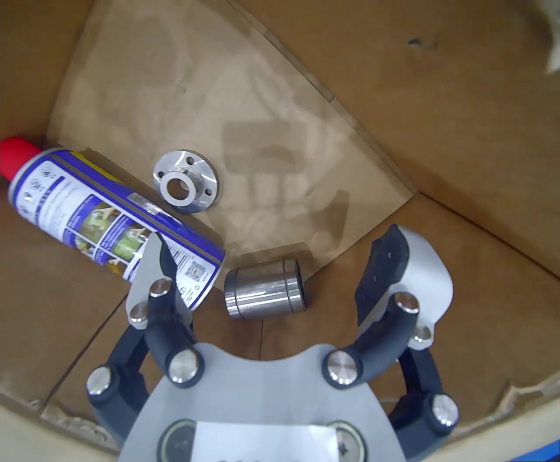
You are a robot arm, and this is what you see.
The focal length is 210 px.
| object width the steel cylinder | 2 in. |
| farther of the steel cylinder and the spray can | The steel cylinder. |
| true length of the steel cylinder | 3 in. |
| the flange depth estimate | 7 in. |
